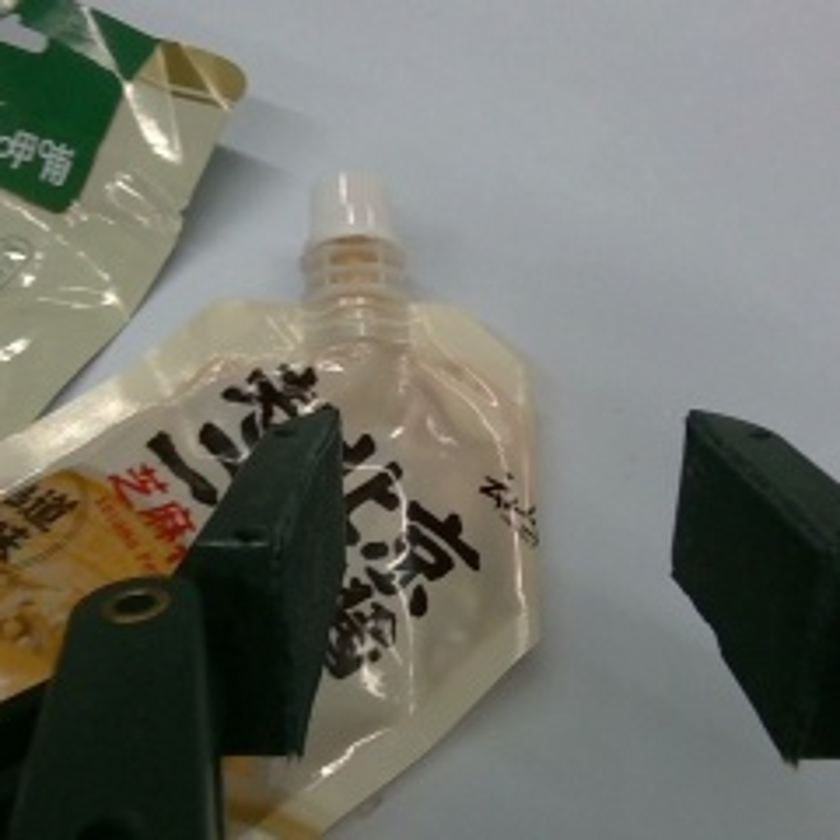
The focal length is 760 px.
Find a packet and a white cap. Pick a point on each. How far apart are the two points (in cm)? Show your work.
Packet: pixel (75, 509), depth ≈ 13.2 cm
White cap: pixel (351, 208), depth ≈ 18.2 cm
Difference in the image plane ≈ 7.8 cm
Depth difference = 18.2 − 13.2 = 5.0 cm
Distance = √(difference in the image plane² + depth difference²) = √(7.8² + 5.0²) = 9.3 cm
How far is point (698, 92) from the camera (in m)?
0.214
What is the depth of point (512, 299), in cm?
17.3
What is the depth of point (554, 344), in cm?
16.6
